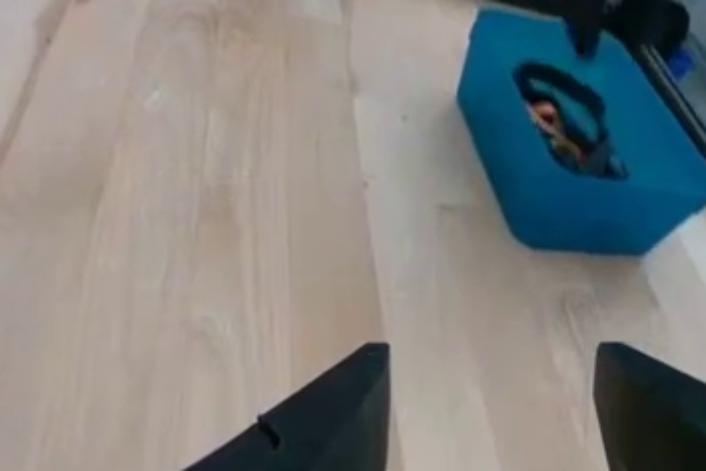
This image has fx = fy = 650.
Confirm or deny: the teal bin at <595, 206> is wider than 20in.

Nope

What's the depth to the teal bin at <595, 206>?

Approximately 37.8cm

